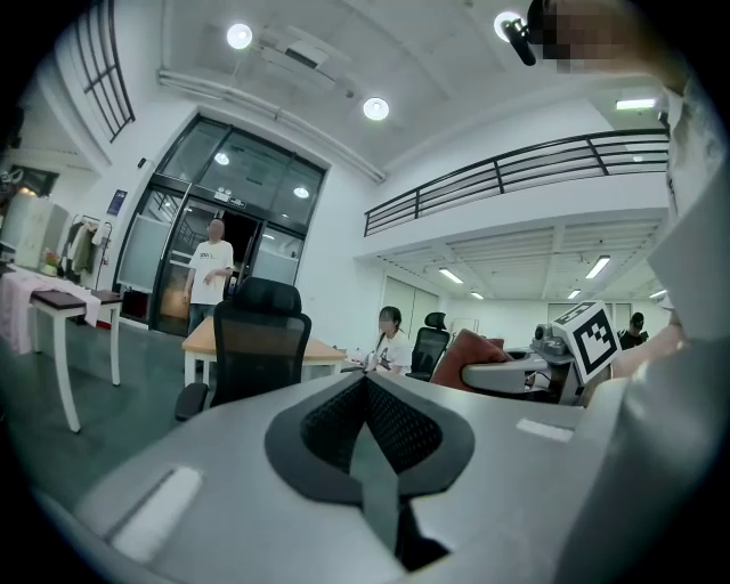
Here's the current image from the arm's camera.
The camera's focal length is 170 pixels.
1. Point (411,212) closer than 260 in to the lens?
yes
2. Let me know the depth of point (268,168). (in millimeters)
About 2980 mm.
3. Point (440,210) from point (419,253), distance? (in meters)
Estimated: 1.210 m.
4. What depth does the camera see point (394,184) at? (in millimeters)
Point (394,184) sits about 3810 mm away.
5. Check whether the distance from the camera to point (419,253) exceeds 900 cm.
no
